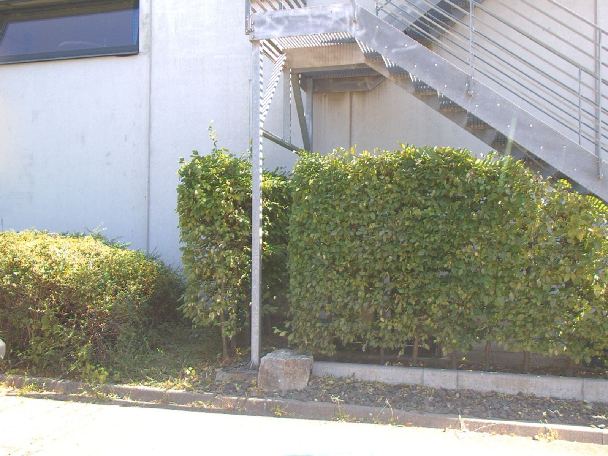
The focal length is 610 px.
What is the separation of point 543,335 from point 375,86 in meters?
3.85

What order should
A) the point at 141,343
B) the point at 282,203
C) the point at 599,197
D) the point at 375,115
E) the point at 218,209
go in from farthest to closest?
the point at 375,115 → the point at 282,203 → the point at 141,343 → the point at 218,209 → the point at 599,197

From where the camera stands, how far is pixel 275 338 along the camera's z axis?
22.4ft

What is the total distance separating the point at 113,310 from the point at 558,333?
13.3 feet

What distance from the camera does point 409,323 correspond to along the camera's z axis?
17.7 feet

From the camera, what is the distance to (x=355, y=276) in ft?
18.2

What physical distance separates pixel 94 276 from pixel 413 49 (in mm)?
3621

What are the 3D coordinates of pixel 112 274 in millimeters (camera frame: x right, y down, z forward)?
(-1954, 454, 6237)

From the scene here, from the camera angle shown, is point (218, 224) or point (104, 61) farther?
point (104, 61)

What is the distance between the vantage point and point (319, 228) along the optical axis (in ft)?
18.1

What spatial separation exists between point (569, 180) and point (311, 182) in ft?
7.11

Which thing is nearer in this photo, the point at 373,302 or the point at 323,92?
the point at 373,302

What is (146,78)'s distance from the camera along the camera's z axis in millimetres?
8583

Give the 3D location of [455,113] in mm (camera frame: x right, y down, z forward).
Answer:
(1557, -1126, 6324)

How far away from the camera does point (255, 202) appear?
6141 millimetres

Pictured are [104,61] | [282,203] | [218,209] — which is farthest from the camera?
[104,61]

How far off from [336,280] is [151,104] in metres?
4.46

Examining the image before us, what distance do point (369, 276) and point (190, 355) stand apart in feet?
6.68

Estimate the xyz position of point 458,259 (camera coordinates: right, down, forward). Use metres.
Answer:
(1.30, 0.26, 5.20)

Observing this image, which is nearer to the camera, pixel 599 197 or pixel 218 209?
pixel 599 197

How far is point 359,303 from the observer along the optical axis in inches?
214

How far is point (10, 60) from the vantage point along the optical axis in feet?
30.5

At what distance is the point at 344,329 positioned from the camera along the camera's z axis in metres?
5.51
